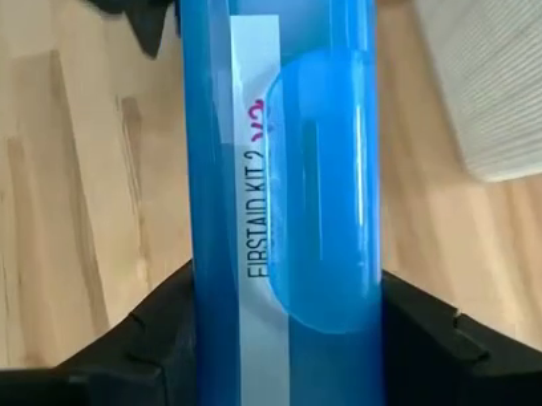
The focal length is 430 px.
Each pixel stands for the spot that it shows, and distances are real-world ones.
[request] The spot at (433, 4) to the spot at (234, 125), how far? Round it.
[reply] around 13 inches
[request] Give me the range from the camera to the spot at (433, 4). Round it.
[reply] around 14 inches
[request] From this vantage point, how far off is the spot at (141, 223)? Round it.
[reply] around 14 inches
